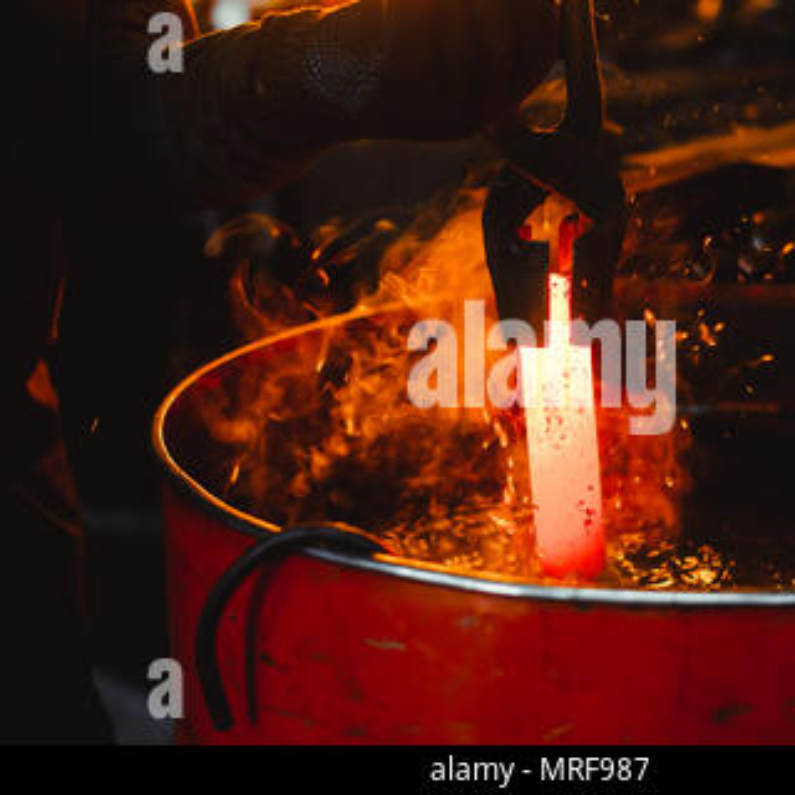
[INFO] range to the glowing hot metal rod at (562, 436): 81 centimetres
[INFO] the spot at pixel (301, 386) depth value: 104 centimetres
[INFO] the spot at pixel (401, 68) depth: 76 centimetres
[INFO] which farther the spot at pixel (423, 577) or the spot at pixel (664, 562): the spot at pixel (664, 562)
